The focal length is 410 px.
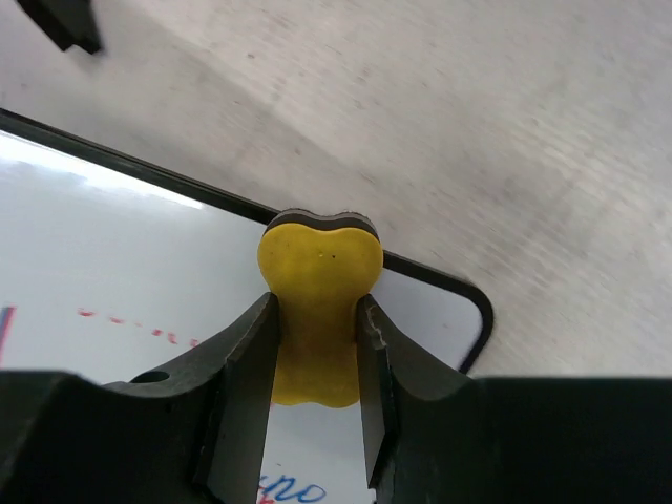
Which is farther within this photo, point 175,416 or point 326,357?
point 326,357

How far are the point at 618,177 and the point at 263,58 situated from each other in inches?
6.33

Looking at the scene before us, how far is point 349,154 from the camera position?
0.187 m

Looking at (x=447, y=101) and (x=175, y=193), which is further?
(x=447, y=101)

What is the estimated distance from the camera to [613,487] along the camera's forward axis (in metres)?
0.029

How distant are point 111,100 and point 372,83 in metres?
0.158

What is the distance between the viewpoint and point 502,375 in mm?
176

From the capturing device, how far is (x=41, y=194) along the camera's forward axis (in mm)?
130

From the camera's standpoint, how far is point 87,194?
13.1cm

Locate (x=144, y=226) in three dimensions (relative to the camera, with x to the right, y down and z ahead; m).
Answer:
(-0.065, -0.011, 0.137)

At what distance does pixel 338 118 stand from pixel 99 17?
0.524ft

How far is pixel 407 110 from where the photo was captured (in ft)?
0.571

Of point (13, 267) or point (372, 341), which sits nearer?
point (372, 341)

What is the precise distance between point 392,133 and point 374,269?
0.075m

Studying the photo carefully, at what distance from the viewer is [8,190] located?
12.9 centimetres

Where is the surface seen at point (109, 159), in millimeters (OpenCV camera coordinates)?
(-70, -31, 126)

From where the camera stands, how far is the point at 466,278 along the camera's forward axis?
17.6 centimetres
